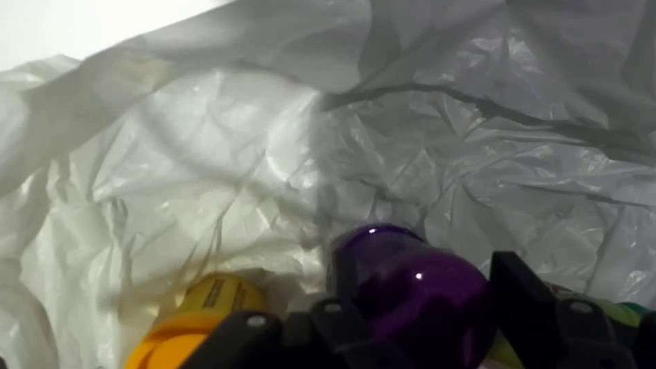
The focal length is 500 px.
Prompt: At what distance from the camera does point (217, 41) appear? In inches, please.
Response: ~6.0in

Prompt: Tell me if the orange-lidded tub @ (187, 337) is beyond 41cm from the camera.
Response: no

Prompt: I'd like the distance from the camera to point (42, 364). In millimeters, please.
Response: ~173mm

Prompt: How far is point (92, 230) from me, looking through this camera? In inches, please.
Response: ~6.9in

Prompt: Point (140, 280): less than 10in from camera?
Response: yes

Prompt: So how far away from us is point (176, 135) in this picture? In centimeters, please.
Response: ~17.7cm

